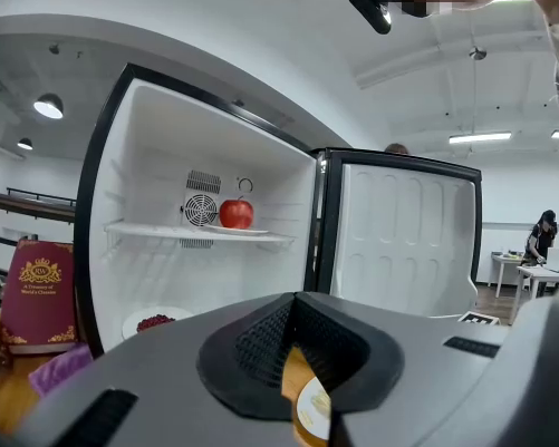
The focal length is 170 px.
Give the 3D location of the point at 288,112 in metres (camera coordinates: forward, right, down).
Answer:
(1.412, 0.071, -1.063)

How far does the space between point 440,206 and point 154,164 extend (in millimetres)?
654

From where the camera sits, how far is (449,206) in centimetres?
27.3

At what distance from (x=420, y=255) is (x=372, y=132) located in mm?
3031

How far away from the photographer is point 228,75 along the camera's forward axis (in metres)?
0.98

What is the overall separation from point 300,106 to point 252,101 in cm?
164.0

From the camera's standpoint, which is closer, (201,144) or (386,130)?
(201,144)

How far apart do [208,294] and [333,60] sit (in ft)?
9.08

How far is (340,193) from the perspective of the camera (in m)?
0.33

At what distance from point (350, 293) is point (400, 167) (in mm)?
297

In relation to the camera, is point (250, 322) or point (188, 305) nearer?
point (250, 322)

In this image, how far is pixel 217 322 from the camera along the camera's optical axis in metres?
0.07

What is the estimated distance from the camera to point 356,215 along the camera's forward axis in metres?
0.33

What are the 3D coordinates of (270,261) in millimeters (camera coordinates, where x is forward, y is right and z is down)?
(451, -25, 102)

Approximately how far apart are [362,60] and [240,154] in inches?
109.74

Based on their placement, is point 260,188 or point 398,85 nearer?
point 260,188

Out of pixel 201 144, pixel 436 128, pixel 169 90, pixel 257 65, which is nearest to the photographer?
pixel 169 90

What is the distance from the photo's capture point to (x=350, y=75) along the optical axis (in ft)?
6.09

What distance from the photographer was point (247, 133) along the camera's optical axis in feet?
0.90

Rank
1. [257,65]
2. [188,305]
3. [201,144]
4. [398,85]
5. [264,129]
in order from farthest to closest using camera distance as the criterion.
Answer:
[398,85]
[257,65]
[188,305]
[201,144]
[264,129]

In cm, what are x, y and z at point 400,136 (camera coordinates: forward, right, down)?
(299.9, 273.2, -197.6)

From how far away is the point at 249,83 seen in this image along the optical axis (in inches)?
42.05

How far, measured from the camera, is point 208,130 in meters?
0.27
